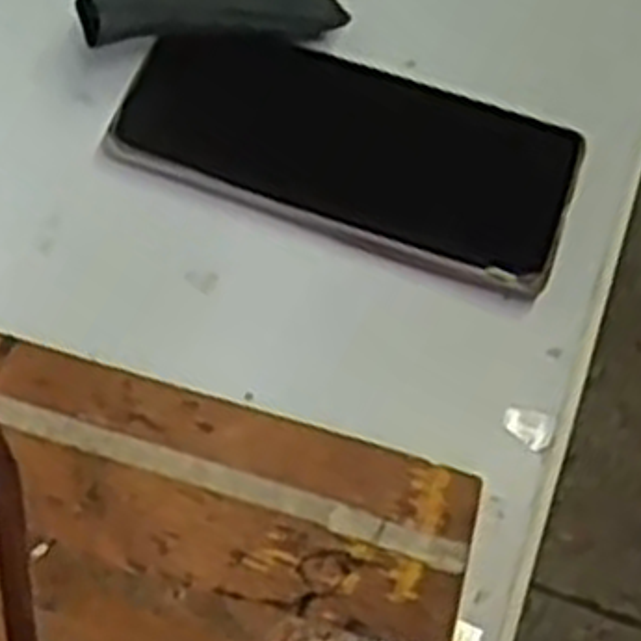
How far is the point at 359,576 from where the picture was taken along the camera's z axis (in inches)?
16.14

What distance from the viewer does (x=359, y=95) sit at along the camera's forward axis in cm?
52.6

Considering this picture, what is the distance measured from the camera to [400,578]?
413 mm

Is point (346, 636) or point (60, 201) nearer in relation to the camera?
point (346, 636)

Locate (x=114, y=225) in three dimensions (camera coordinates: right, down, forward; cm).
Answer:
(-7.2, -3.3, 48.1)

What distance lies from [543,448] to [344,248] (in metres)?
0.10

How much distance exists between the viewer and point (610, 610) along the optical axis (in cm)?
127.8

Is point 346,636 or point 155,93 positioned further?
point 155,93

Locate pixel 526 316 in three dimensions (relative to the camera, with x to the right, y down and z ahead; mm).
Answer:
(70, -1, 486)

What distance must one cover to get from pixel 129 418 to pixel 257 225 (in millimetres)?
97

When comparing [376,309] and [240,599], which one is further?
[376,309]

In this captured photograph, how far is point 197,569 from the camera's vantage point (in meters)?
0.40

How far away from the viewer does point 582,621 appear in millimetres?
1259

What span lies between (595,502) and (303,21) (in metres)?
0.89

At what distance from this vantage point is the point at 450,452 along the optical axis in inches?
17.97

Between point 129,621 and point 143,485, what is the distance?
0.04 meters

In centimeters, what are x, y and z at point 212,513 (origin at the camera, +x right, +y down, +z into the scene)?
(-3.2, 5.8, 41.4)

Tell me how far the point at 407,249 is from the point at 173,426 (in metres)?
0.11

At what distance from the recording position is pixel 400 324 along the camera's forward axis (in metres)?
0.48

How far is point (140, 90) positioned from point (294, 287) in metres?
0.09

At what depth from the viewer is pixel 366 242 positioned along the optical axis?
488mm
